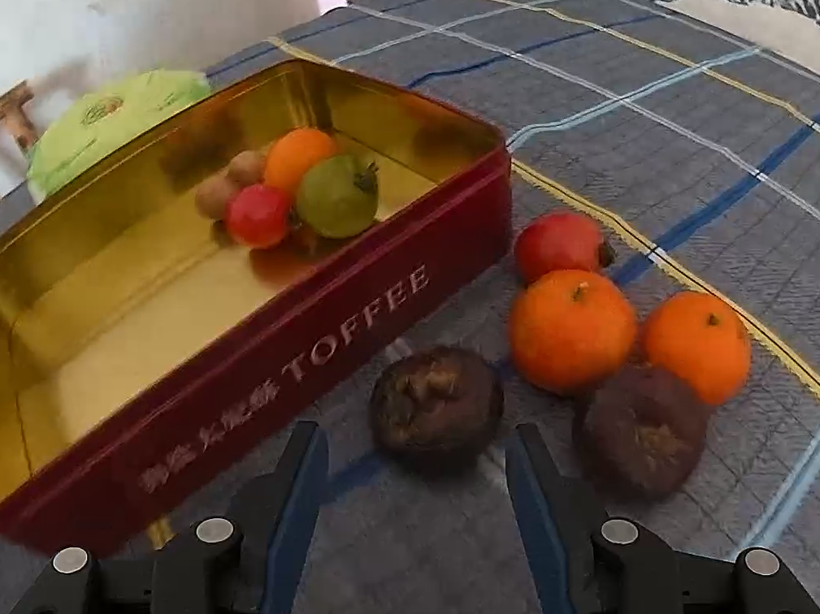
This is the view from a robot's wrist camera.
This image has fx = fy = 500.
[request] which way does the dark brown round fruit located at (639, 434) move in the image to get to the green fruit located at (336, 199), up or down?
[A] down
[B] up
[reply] B
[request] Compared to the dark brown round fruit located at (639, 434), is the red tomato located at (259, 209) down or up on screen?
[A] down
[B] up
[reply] B
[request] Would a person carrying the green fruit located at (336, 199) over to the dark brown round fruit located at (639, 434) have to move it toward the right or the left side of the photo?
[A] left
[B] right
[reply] B
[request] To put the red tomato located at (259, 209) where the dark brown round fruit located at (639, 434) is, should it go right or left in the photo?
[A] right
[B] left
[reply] A
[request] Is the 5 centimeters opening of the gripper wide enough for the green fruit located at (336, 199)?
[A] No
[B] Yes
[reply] B
